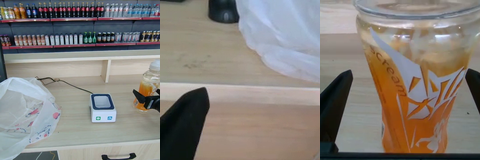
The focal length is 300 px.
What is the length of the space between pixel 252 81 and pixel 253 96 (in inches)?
0.54

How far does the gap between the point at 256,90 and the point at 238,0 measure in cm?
12.9

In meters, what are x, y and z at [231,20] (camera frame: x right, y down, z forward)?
(-0.010, -0.072, 0.381)

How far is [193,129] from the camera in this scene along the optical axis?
0.122 metres

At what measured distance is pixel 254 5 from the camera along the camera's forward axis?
302 mm

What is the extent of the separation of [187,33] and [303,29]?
160 millimetres

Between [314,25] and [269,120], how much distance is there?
2.149 feet

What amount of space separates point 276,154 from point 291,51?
0.733 m

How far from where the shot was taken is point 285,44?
0.899 feet

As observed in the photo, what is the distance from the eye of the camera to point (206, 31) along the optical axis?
1.204 ft

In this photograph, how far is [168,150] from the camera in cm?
9.8

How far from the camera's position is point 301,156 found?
933mm

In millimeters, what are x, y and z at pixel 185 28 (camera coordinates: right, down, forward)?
(-62, -59, 375)

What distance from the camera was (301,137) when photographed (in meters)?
0.886

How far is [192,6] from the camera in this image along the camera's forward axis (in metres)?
0.439

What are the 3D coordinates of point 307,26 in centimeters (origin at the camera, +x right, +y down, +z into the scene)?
(5.7, -4.5, 24.9)

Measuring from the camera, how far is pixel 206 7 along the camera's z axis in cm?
43.4

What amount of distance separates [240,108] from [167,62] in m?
0.575
